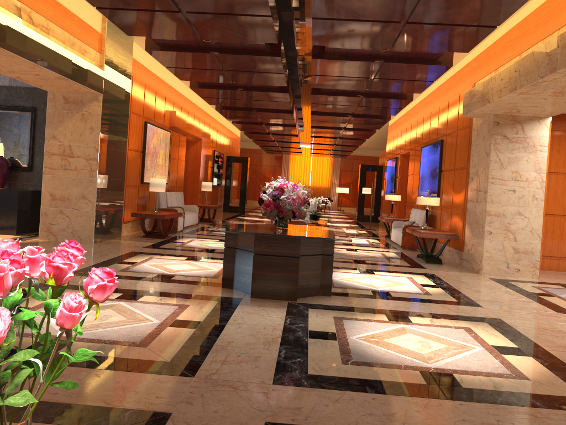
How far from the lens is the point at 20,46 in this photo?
6.40 metres

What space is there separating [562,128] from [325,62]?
195 inches

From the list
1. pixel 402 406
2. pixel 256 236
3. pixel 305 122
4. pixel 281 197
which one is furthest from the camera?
pixel 305 122

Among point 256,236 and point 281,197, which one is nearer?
point 256,236

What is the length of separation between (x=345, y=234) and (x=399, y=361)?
2.23m

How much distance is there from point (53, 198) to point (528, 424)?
8495mm

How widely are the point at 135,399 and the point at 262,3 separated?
4259 mm

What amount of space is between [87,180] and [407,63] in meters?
5.95

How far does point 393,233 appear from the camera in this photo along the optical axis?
496 inches

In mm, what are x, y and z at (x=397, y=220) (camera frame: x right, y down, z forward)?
(3029, 733, 12999)

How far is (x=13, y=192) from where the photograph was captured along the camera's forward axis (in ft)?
30.7

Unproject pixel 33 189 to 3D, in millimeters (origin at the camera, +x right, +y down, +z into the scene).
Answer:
(-5164, -69, 10135)

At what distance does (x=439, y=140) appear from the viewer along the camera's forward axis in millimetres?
11267

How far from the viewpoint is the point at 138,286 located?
18.6 ft

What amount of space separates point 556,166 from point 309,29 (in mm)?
5345

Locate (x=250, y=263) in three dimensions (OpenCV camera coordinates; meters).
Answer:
(-0.37, 0.81, 5.66)

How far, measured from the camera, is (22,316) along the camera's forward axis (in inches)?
32.8

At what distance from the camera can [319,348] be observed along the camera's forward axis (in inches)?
153

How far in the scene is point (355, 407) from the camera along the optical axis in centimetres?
286

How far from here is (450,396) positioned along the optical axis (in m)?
3.12

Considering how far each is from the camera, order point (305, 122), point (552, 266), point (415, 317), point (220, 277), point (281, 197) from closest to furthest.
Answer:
point (415, 317), point (281, 197), point (220, 277), point (552, 266), point (305, 122)

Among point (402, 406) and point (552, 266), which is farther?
point (552, 266)
